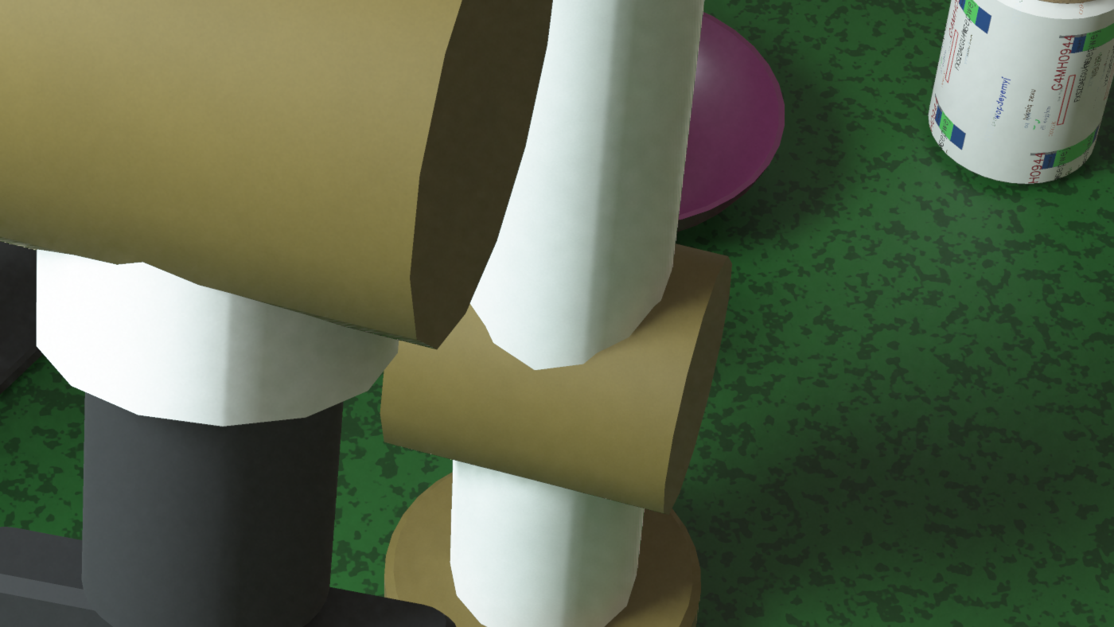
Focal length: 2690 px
Which is further into the scene, the point at (x=1031, y=11) or the point at (x=55, y=221)? Use a full sentence. Of the pair the point at (x=1031, y=11) and the point at (x=55, y=221), the one farther out is the point at (x=1031, y=11).
Which is further into the scene, the point at (x=584, y=288) or the point at (x=827, y=597)? Use a full sentence. Of the pair the point at (x=584, y=288) and the point at (x=827, y=597), the one farther out is the point at (x=827, y=597).
Which is further into the scene, the point at (x=712, y=92) or the point at (x=646, y=259)? Use a full sentence. Of the pair the point at (x=712, y=92) and the point at (x=646, y=259), the one farther out is the point at (x=712, y=92).
Checking: how far is the point at (x=646, y=259) from the point at (x=55, y=221)? Roughly is fine. Use a full sentence. The actual distance between the point at (x=646, y=259) and the point at (x=55, y=221) is close to 466 millimeters.
Can you estimate how far the point at (x=712, y=92) is from the point at (x=1031, y=11)? Roughly is fine. Use a full sentence. The distance of the point at (x=1031, y=11) from the point at (x=712, y=92) is about 182 millimeters.
what is distance of the point at (x=652, y=586) to the camera
Roughly is fine. Use a full sentence. In camera coordinates, the point at (x=652, y=586) has a depth of 1173 millimeters.
Based on this photo, what's the distance between the point at (x=584, y=288) and the point at (x=827, y=597)? Roughly is fine. Use a full sentence. The 3D distance between the point at (x=584, y=288) and the point at (x=827, y=597) comes to 289 millimeters.
